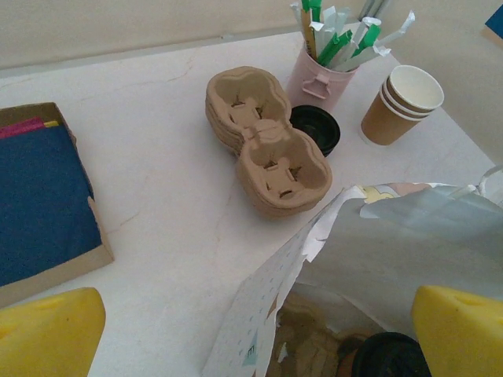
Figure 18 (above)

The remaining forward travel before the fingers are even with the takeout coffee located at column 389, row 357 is 0.103m.
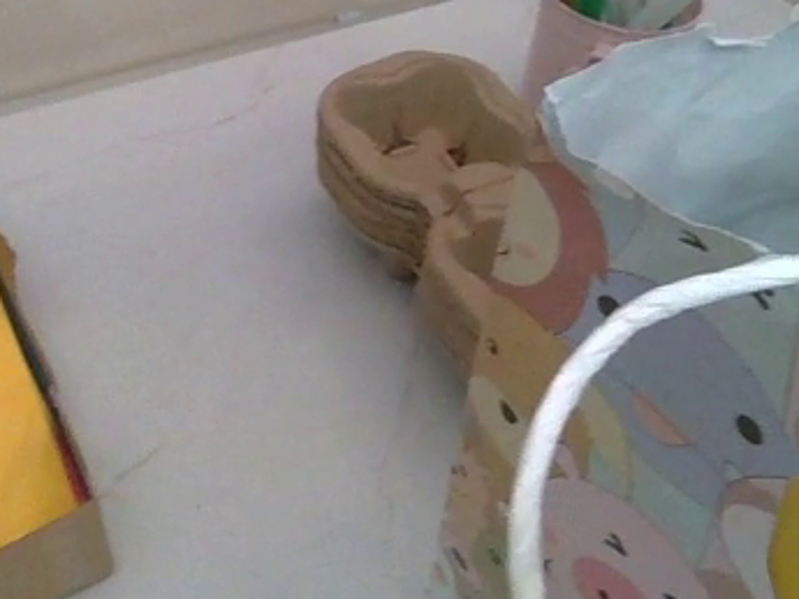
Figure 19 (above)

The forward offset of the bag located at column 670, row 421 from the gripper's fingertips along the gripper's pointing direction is 0.079m.
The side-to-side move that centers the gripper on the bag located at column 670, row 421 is 0.069m right.
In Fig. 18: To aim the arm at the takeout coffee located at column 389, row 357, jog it 0.114m right and 0.169m down.
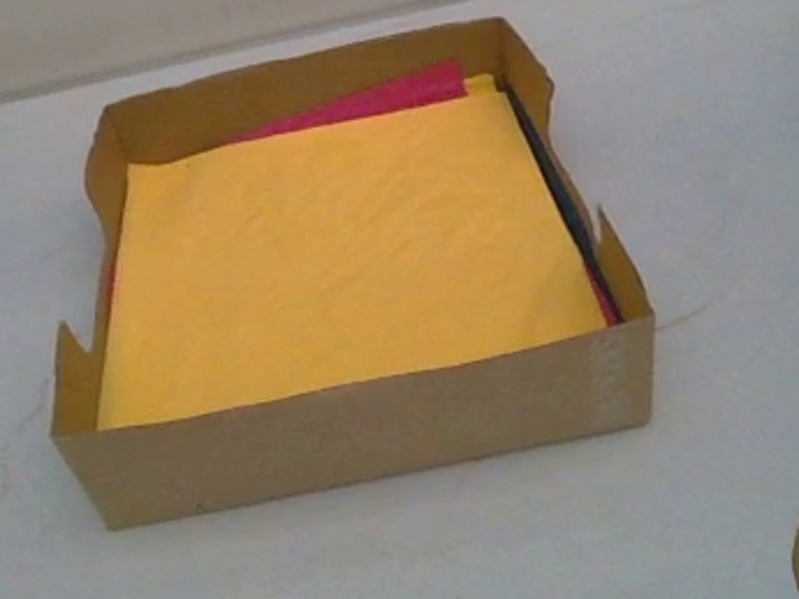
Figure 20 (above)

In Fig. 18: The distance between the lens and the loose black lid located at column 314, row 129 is 0.496m.
